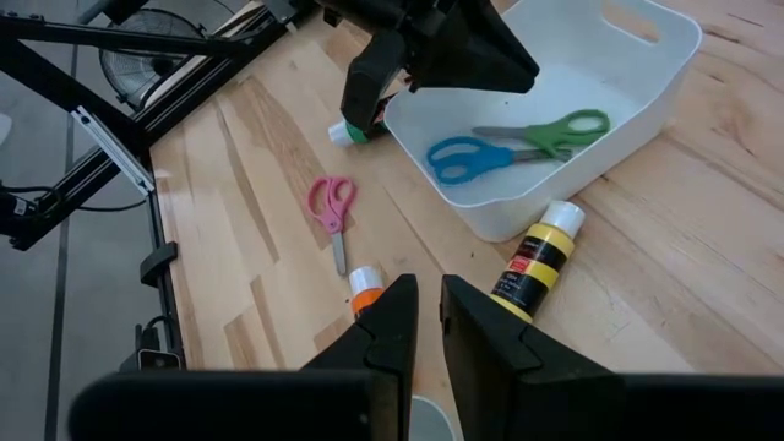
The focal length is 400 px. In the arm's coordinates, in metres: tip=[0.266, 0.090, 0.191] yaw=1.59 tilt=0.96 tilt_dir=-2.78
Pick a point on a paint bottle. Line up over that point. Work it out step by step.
Paint bottle: pixel (527, 281)
Spot straight below the gripper: (538, 387)
Error right in the image ≈ 0.008 m, ignoring height (the point only appears left of the landing spot because of the viewpoint)
Error up in the image ≈ 0.064 m
Image right, in the arm's axes = (cos(yaw), sin(yaw)) = (cos(1.59), sin(1.59)) = (-0.019, 1.000)
Image up, in the arm's axes = (-sin(yaw), cos(yaw)) = (-1.000, -0.019)
Move = error right × image right + error up × image up = 0.008 × (-0.019, 1.000) + 0.064 × (-1.000, -0.019) = (-0.064, 0.007) m
New position = tip + move = (0.266, 0.090) + (-0.064, 0.007) = (0.202, 0.097) m
Length of the move = √((-0.064)² + 0.007²) = 0.064 m
Lined up to begin with (within 0.02 m)? 0.064 ≥ 0.02, so no
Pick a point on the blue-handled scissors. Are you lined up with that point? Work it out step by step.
Blue-handled scissors: pixel (458, 167)
Spot straight below the gripper: (538, 387)
Error right in the image ≈ -0.037 m
Error up in the image ≈ 0.192 m
Image right, in the arm's axes = (cos(yaw), sin(yaw)) = (cos(1.59), sin(1.59)) = (-0.019, 1.000)
Image up, in the arm's axes = (-sin(yaw), cos(yaw)) = (-1.000, -0.019)
Move = error right × image right + error up × image up = -0.037 × (-0.019, 1.000) + 0.192 × (-1.000, -0.019) = (-0.191, -0.041) m
New position = tip + move = (0.266, 0.090) + (-0.191, -0.041) = (0.075, 0.049) m
Length of the move = √((-0.191)² + (-0.041)²) = 0.195 m
Lined up (within 0.02 m)? 0.195 ≥ 0.02, so no
